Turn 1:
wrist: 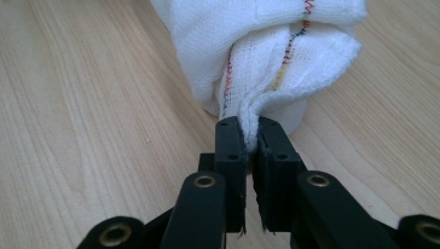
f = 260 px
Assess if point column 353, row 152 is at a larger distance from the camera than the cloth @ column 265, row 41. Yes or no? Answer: yes
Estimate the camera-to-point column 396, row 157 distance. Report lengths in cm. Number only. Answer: 14.6
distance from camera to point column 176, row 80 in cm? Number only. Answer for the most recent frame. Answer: 15.7
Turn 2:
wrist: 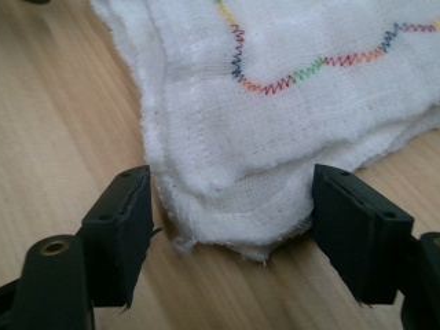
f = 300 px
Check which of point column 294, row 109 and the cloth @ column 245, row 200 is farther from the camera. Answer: point column 294, row 109
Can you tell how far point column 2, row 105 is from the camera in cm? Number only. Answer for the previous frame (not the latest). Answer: 14.2
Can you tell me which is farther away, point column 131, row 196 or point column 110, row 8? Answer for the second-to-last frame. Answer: point column 110, row 8
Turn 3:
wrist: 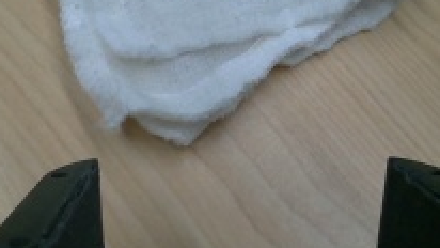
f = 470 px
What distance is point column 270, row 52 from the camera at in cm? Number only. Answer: 17.1
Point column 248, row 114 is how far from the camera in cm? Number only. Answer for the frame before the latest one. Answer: 10.2
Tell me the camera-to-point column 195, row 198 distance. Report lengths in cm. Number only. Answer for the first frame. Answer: 6.2
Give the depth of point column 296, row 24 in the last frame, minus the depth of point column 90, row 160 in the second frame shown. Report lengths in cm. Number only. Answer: 6.2
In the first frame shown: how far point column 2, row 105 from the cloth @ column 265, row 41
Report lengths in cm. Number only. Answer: 14.3
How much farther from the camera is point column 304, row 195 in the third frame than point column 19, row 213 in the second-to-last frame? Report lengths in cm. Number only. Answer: 6.0
